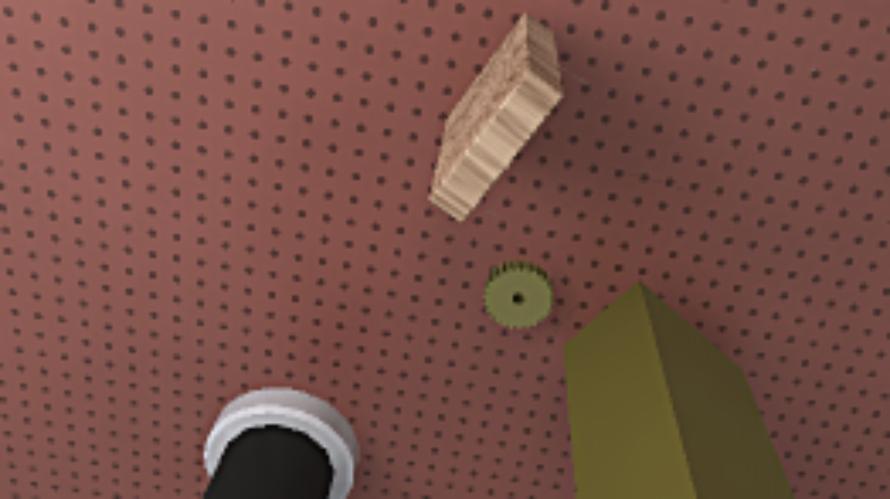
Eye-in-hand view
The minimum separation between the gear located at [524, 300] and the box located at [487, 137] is 7.1 centimetres.
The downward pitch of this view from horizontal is 63 deg.
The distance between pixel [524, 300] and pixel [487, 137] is 15.6 centimetres.
